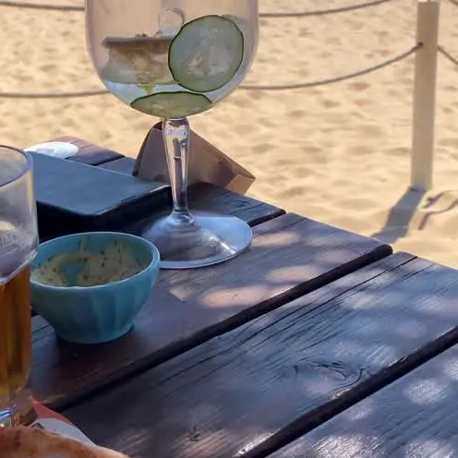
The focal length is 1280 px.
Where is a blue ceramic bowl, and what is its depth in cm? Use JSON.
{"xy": [93, 284], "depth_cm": 69.3}
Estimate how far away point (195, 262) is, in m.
0.751
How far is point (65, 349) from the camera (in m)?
0.654
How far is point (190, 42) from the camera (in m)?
0.723
